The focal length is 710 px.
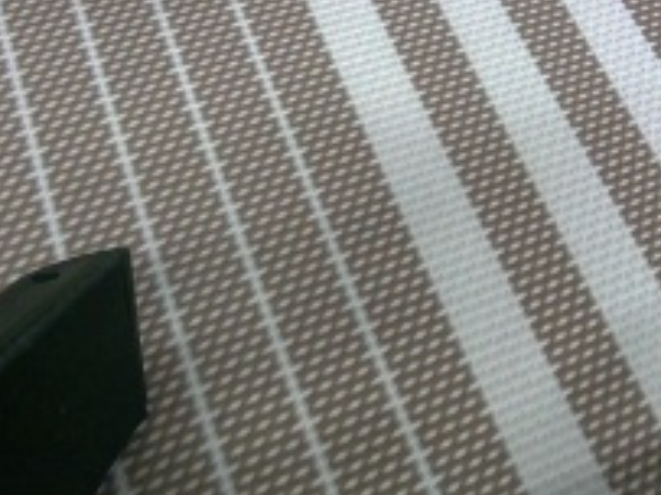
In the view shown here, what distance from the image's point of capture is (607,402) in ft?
0.328

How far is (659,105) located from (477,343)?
5.6cm

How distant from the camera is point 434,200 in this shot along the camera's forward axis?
4.45 inches

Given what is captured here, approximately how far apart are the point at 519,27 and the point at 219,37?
54 mm

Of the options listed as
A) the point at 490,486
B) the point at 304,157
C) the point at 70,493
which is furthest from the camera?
the point at 304,157

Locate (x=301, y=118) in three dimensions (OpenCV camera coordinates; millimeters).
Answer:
(-5, -21, 119)

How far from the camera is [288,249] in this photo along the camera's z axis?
11.0cm

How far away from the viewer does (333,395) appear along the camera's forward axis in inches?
3.97

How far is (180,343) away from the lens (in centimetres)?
10.4

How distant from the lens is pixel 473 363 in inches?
4.03

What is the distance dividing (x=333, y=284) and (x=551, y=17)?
0.217 ft

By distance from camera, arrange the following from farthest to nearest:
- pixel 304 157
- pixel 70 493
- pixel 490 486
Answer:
pixel 304 157, pixel 490 486, pixel 70 493

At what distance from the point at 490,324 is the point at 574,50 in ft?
0.181

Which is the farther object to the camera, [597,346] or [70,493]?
[597,346]

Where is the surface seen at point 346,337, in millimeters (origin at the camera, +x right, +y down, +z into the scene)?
(3, 13, 104)

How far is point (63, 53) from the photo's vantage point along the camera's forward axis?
0.406 ft

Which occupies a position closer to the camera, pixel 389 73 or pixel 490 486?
pixel 490 486

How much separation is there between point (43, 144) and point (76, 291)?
4.8 centimetres

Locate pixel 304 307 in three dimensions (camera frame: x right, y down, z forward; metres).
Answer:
(-0.004, 0.009, 0.106)

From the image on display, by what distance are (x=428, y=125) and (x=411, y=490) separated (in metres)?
0.059

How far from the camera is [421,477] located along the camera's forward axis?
0.096 meters

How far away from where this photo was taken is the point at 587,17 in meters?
0.128
